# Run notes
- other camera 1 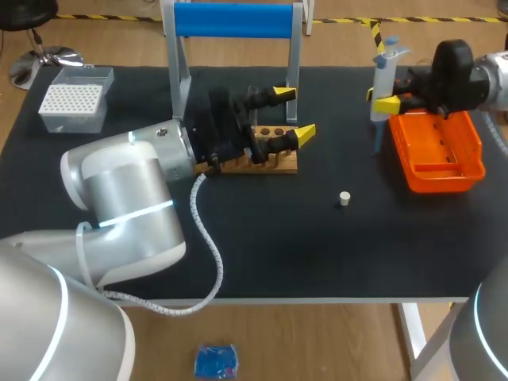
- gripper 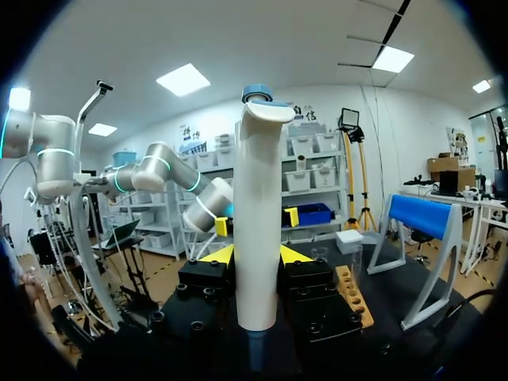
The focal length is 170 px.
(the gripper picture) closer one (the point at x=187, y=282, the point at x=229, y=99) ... point at x=187, y=282
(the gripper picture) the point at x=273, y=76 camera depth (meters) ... 2.11
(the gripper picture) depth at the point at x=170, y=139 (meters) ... 2.90
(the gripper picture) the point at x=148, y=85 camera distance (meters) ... 1.69
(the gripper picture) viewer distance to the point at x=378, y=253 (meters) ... 0.41
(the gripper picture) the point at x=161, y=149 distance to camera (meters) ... 0.56
